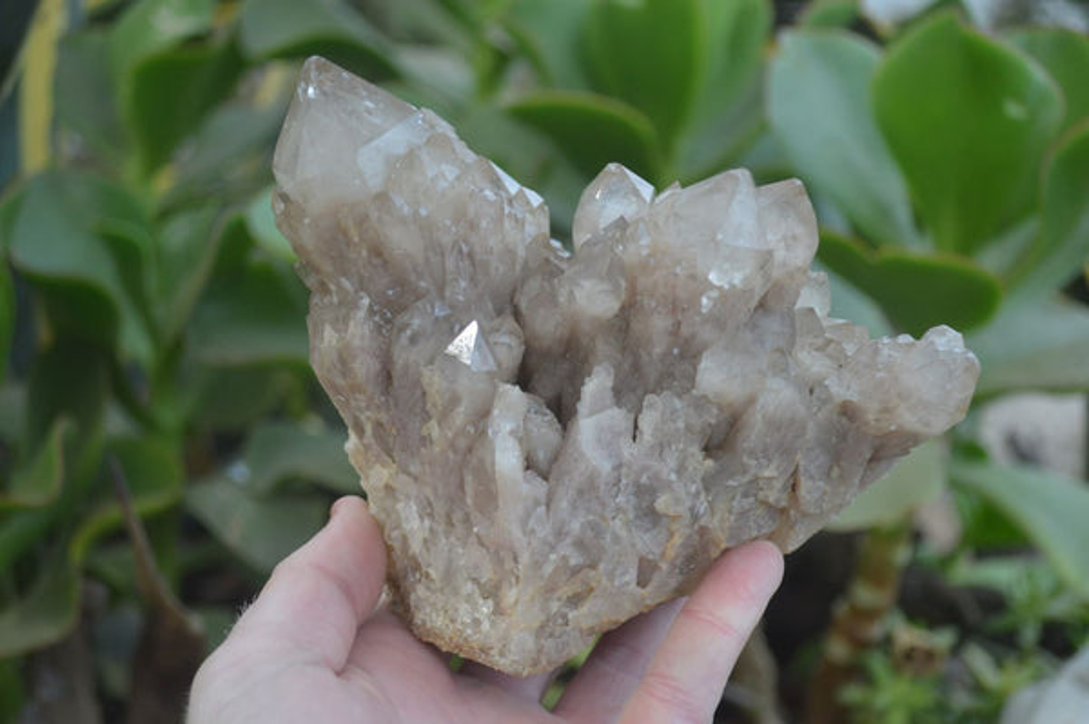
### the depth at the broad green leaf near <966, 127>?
about 534 mm

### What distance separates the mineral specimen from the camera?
about 406 mm

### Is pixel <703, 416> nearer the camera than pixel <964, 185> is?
yes

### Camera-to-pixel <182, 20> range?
about 681 mm

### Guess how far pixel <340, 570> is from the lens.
about 414 mm

